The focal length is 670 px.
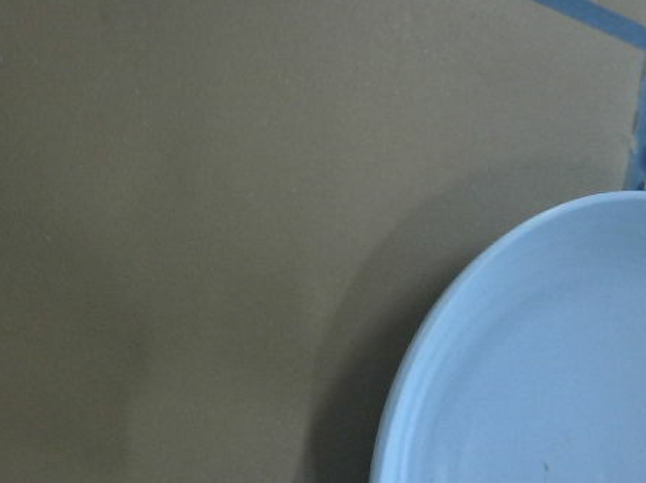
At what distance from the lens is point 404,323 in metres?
0.220

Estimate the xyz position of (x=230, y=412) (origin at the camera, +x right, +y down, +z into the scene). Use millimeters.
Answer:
(-27, 51, 201)

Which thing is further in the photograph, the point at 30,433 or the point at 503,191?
the point at 503,191

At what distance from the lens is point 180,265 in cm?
19.8

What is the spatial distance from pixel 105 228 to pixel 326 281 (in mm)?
68

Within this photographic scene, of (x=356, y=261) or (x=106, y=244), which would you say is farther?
(x=356, y=261)

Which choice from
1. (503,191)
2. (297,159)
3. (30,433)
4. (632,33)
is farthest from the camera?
(632,33)

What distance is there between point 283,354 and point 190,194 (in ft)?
0.185

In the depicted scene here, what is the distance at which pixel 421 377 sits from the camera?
19.8 centimetres

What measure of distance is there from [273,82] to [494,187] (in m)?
0.086

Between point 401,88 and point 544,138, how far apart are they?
5.9cm

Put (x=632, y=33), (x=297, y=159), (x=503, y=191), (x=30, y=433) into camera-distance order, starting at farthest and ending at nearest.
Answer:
1. (x=632, y=33)
2. (x=503, y=191)
3. (x=297, y=159)
4. (x=30, y=433)

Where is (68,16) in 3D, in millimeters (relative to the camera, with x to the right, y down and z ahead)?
(-72, -64, 191)

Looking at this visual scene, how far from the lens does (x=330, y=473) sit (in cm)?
20.8

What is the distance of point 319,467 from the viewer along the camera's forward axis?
0.681 feet

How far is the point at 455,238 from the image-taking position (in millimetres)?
228

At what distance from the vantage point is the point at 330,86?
21.6cm

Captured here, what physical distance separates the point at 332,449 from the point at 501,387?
62 mm

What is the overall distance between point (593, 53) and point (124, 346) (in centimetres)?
19.9

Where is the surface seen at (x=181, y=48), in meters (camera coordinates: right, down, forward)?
(-0.042, -0.058, 0.201)

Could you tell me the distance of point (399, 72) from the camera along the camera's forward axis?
22.4cm

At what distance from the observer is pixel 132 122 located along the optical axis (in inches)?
7.71

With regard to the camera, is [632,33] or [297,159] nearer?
[297,159]
